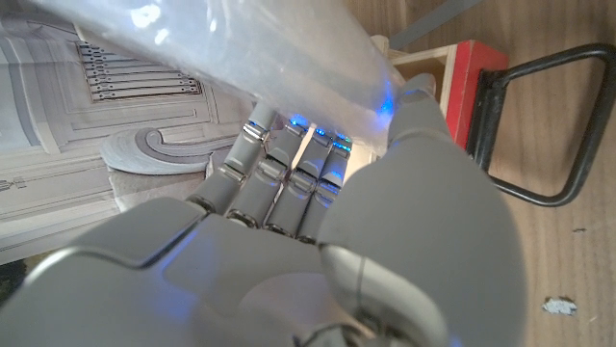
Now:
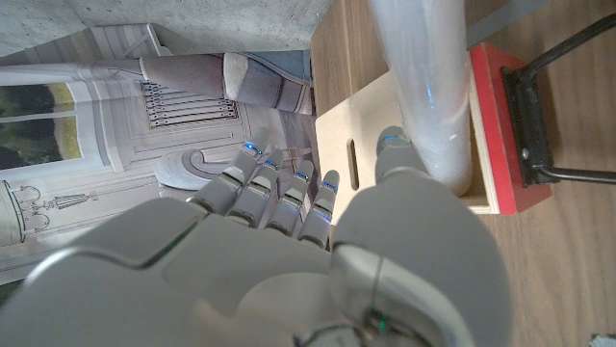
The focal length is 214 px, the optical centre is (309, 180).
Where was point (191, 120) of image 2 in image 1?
[144, 95]
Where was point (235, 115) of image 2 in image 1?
[198, 90]
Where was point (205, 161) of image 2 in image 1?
[164, 142]
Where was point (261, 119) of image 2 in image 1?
[228, 97]
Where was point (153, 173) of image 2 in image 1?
[99, 155]
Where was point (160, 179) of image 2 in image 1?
[109, 162]
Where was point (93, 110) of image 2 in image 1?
[11, 76]
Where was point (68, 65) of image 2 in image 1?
out of view
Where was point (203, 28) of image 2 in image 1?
out of view
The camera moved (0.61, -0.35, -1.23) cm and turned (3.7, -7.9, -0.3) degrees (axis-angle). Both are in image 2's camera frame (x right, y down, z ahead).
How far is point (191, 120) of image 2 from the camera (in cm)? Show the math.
Match in image 1: (144, 95)
Lens distortion: small, but non-square pixels can throw off triangulation
Depth ≈ 48.4 cm
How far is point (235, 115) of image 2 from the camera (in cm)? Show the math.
Match in image 1: (198, 90)
Lens distortion: small, but non-square pixels can throw off triangulation
Depth ≈ 52.3 cm
